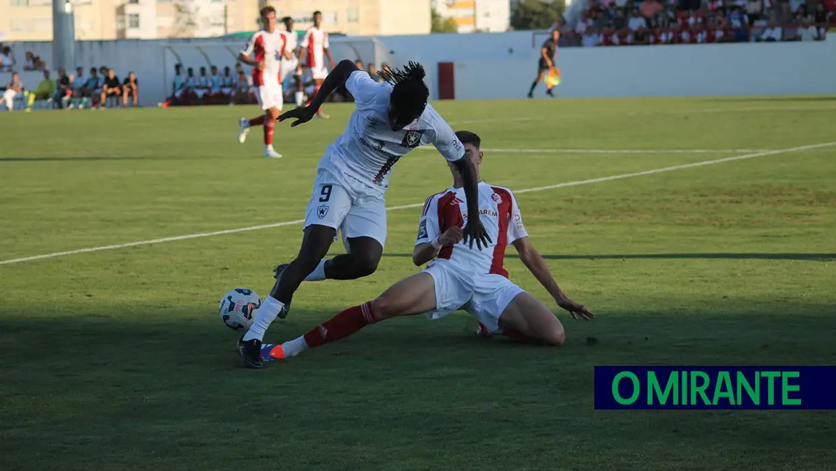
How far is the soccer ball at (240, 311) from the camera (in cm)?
762.1
